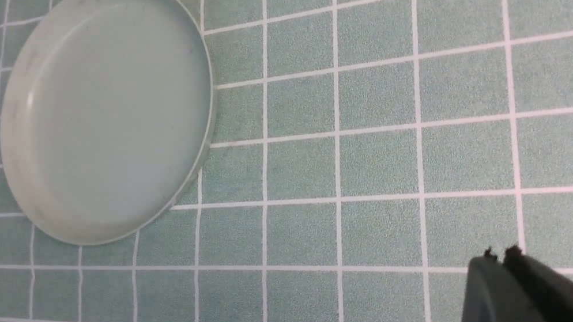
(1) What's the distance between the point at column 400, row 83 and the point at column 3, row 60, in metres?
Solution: 0.339
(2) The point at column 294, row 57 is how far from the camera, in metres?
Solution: 0.340
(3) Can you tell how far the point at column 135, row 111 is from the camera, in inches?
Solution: 15.1
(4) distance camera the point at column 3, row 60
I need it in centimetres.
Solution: 44.9
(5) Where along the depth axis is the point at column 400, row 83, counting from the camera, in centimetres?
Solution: 30.9
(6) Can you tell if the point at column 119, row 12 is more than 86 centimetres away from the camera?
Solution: no
